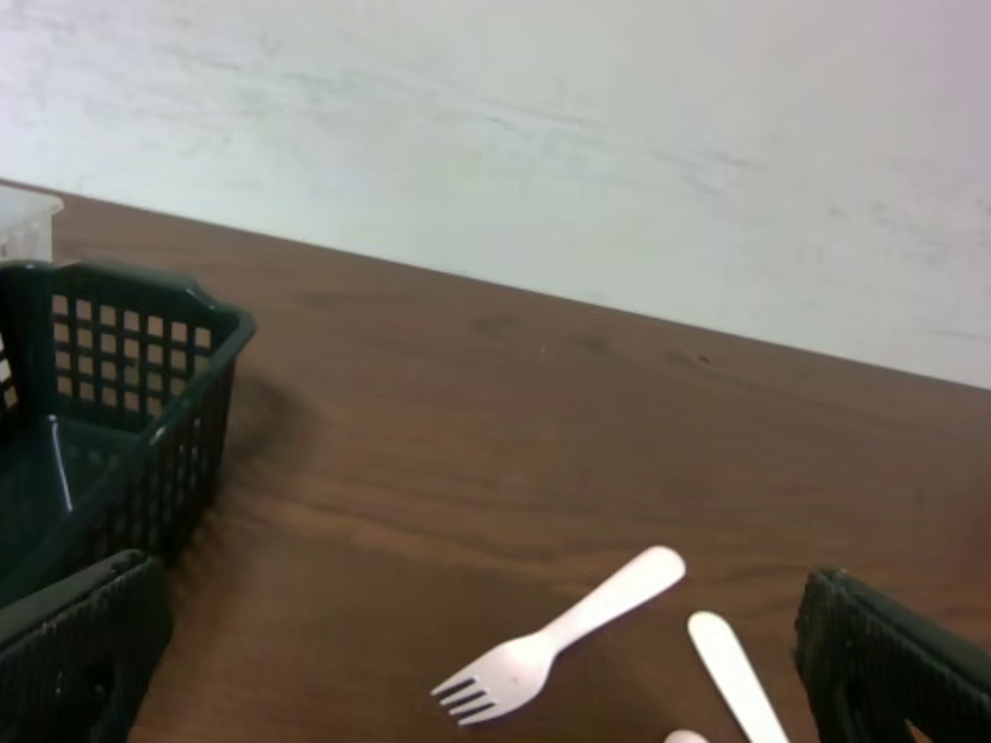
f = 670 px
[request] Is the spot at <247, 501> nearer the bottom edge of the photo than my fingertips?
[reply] No
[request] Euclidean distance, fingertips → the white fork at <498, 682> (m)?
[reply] About 0.199 metres
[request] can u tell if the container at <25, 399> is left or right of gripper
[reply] Left
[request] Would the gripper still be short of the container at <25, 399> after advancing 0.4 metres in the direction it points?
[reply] No
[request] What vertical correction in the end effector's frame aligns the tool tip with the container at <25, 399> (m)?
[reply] Down: 0.083 metres
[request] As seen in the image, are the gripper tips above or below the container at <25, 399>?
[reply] Below
